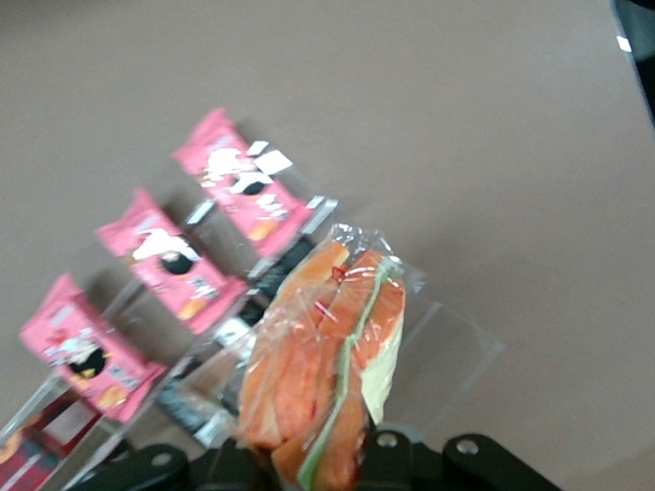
### In this image, is the point at (x=93, y=319) over 70 cm away from the camera?
(1) No
(2) Yes
1

### Estimate the camera's range to the point at (x=437, y=411).
(1) 21.6 cm
(2) 46.9 cm
2

### what depth is the point at (x=503, y=288) at
(1) 73.6 cm
(2) 116.5 cm
(3) 29.4 cm
(4) 46.5 cm
4

### How far away from the viewer does the point at (x=87, y=202) sit?
(1) 23.2 cm
(2) 44.6 cm
2

### Which of the point at (x=44, y=322) and the point at (x=344, y=183) is at the greater distance from the camera?
(1) the point at (x=44, y=322)
(2) the point at (x=344, y=183)
2

### Distance of the point at (x=417, y=433) from the lens?
(1) 29.2 cm
(2) 46.9 cm
2

